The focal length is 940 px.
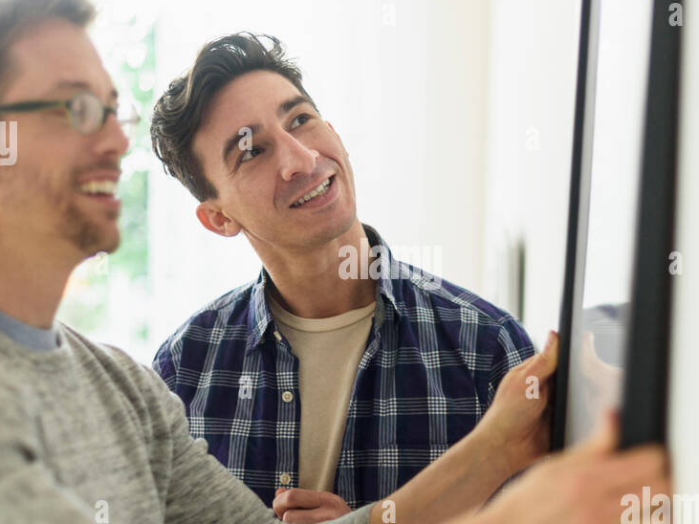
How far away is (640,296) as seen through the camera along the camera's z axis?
0.65m

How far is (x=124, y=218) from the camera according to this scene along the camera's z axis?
275 cm

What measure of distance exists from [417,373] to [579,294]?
1.44ft

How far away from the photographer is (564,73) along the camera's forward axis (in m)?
1.20

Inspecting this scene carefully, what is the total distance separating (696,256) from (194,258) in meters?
2.23

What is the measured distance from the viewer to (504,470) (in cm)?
103

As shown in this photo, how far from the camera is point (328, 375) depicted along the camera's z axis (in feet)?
4.54

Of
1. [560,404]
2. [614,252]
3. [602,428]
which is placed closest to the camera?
[602,428]

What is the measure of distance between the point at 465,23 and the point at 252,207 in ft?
4.83

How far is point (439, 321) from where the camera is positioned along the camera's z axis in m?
1.37

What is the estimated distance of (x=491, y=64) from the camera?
2.51 meters

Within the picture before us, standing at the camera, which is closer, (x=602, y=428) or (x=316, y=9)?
(x=602, y=428)

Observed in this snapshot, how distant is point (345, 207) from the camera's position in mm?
1399

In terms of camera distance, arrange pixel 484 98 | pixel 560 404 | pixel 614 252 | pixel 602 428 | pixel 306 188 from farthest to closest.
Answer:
pixel 484 98 > pixel 306 188 > pixel 560 404 > pixel 614 252 > pixel 602 428

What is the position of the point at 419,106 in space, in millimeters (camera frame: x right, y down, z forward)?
(200, -442, 2693)

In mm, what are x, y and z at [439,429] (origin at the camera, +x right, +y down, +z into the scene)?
(126, 235, 1297)

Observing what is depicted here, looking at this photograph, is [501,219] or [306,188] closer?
[306,188]

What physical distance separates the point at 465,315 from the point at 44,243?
27.8 inches

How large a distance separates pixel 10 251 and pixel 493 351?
2.40 ft

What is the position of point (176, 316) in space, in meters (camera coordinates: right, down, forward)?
(-0.51, 0.16, 2.77)

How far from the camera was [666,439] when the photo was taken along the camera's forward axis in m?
0.64

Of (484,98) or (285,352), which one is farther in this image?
(484,98)

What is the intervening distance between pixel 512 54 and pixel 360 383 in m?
0.94
